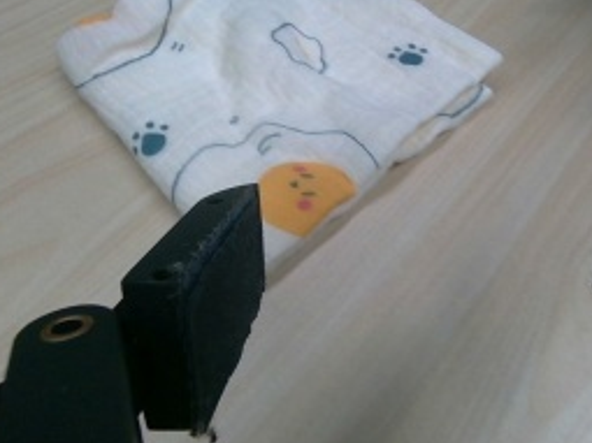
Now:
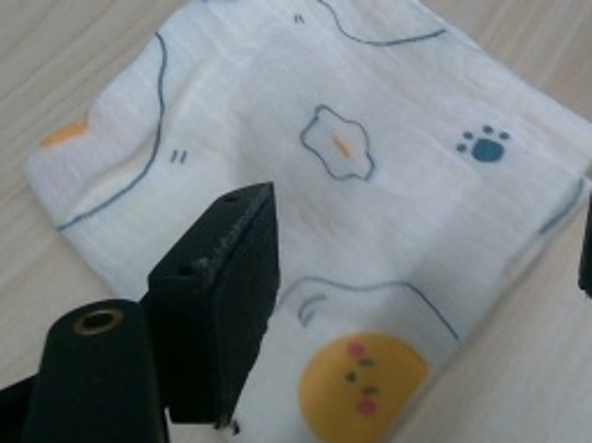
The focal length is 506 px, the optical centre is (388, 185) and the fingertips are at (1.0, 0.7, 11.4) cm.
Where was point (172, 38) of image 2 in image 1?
out of view
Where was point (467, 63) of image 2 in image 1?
[399, 4]
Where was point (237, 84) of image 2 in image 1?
[228, 4]
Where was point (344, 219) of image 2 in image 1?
[300, 89]
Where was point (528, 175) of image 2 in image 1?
[439, 74]
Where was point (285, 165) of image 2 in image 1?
[259, 50]
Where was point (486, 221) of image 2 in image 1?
[406, 100]
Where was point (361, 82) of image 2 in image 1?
[320, 14]
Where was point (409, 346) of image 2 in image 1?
[341, 171]
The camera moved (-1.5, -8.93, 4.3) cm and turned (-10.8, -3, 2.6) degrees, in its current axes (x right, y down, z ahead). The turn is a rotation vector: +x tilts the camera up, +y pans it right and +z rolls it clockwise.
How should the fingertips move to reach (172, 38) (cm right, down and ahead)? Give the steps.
Same point in image 1: out of view, so can't triangulate
Depth by eye: about 17.5 cm
Right of the camera = (x - centre x) * depth / focal length = (172 - 388) * 17.5 / 506 = -7.5 cm
Down from the camera = (y - centre y) * depth / focal length = (38 - 185) * 17.5 / 506 = -5.1 cm
From the fingertips = (right, down, depth) - fingertips = (-7.5, -5.1, 17.5) - (1.0, 0.7, 11.4) = (-8.5, -5.8, 6.1) cm
Would the fingertips close on that exact spot? no
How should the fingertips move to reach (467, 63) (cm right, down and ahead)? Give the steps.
Same point in image 1: (399, 4)
Lens distortion: small
Without the rotation = (399, 4) rotated by (10.8, 3, -2.6) degrees = (417, -114)
Disparity in y = -114 - 63 = -177 px
Pixels from centre = -114 - 185 = -299 px
Depth = (focal length * move down - pixels from centre * move ahead) / disparity = (506 * (-8.93) - (-299) * 4.3) / (-177) = (-4518.58 - (-1285.7)) / (-177) = -3232.88 / (-177) = 18.3 cm
Right of the camera = (x - centre x) * depth / focal length = (467 - 388) * 18.3 / 506 = 2.9 cm
Down from the camera = (y - centre y) * depth / focal length = (63 - 185) * 18.3 / 506 = -4.4 cm
From the fingertips = (right, down, depth) - fingertips = (2.9, -4.4, 18.3) - (1.0, 0.7, 11.4) = (1.9, -5.1, 6.9) cm
Would the fingertips close on that exact spot? no
